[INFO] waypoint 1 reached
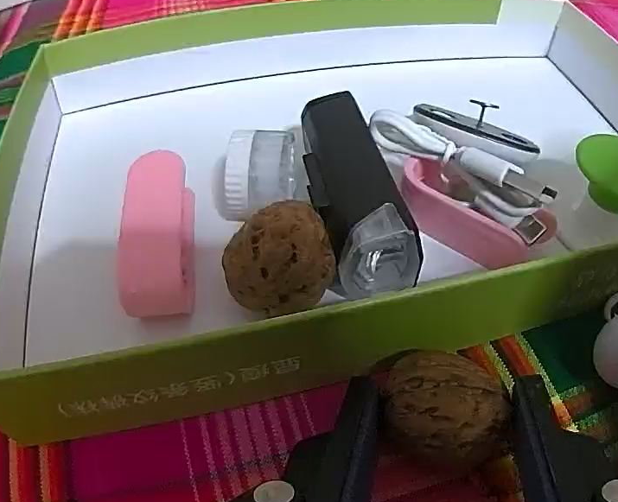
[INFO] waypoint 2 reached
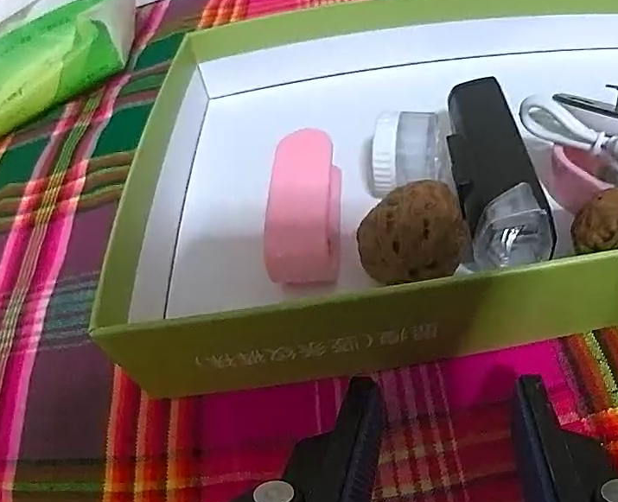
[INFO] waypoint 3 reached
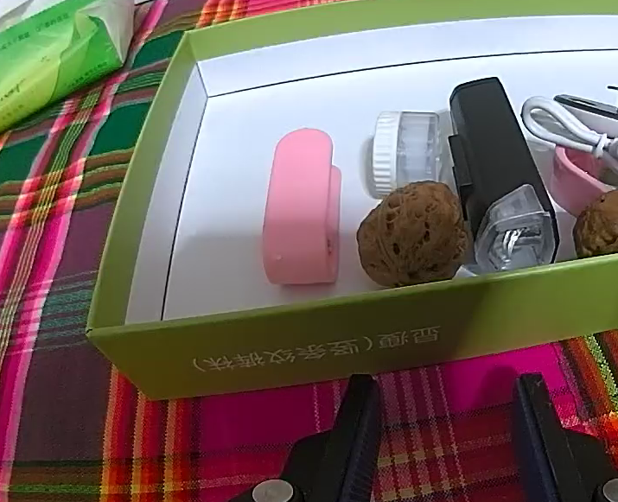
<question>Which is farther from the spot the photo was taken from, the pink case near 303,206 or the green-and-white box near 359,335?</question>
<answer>The pink case</answer>
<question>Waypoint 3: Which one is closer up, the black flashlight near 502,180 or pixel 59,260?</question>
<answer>The black flashlight near 502,180</answer>
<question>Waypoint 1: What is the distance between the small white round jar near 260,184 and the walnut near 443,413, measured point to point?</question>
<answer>Approx. 3 inches</answer>
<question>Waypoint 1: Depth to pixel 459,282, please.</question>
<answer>Approx. 4 inches</answer>
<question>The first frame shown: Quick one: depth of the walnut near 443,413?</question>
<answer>Approx. 4 inches</answer>
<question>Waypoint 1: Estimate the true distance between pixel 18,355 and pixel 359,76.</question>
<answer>Approx. 7 inches</answer>
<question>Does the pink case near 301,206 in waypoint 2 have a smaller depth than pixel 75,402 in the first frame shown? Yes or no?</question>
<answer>No</answer>
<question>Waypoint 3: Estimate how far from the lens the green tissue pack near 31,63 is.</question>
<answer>Approx. 10 inches</answer>
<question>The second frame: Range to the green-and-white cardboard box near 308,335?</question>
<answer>Approx. 5 inches</answer>
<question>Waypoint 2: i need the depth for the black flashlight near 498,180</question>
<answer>Approx. 5 inches</answer>
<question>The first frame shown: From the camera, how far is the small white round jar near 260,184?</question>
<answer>Approx. 6 inches</answer>
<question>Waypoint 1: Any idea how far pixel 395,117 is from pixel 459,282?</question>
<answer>Approx. 3 inches</answer>
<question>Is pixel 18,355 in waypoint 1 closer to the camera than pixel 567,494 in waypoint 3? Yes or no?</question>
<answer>No</answer>
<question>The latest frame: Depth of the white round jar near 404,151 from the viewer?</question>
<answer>Approx. 6 inches</answer>
